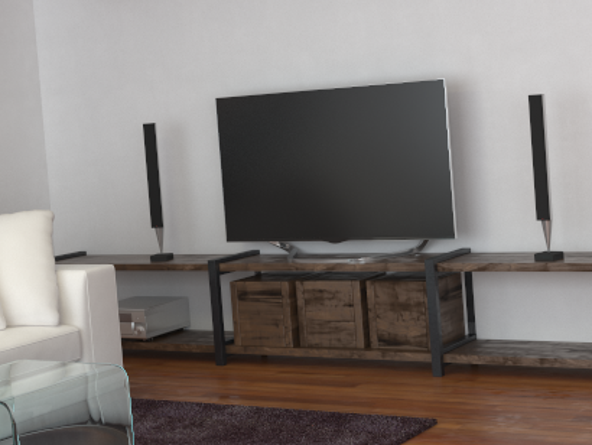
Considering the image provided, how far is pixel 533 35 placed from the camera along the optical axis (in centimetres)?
549

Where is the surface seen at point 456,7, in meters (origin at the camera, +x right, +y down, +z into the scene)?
(0.72, -0.96, 5.66)

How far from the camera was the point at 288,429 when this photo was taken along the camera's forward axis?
472 cm

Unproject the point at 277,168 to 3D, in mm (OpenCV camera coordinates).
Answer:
(-84, -257, 6041)

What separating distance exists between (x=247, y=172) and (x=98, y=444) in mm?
2125

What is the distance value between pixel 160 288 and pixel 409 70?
73.0 inches

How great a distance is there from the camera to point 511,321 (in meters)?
5.70

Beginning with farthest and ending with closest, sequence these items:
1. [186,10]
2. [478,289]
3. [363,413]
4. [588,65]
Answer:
[186,10] > [478,289] > [588,65] > [363,413]

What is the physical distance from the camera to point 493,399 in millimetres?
5011

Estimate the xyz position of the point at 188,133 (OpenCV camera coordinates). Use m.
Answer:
(-0.55, -0.45, 6.54)

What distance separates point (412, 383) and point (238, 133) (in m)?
1.53

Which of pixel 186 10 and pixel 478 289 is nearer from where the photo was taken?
pixel 478 289

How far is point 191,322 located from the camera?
667 centimetres

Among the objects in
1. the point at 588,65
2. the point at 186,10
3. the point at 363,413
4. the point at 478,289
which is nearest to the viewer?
the point at 363,413

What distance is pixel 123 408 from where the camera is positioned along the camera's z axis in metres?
4.40

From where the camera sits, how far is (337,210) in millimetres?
5892

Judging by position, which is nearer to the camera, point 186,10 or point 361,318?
point 361,318

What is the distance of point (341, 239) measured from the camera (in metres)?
5.89

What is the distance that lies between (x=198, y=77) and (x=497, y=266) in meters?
1.98

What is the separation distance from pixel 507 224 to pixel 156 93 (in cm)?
204

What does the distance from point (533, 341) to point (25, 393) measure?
2.44 meters

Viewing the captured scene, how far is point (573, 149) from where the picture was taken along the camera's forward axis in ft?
17.9
